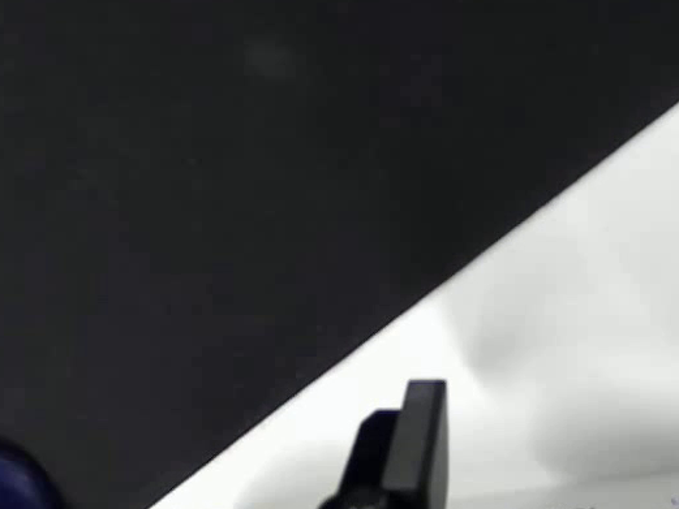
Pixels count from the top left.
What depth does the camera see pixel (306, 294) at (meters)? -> 0.181 m from the camera.
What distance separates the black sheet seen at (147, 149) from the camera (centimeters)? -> It's 18.1 cm away.
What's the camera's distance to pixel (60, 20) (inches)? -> Roughly 7.1 in.
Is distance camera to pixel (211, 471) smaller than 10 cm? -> No
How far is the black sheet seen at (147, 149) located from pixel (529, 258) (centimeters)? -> Approximately 7.6 cm.
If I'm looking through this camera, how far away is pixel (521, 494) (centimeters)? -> 17.8 cm, roughly.
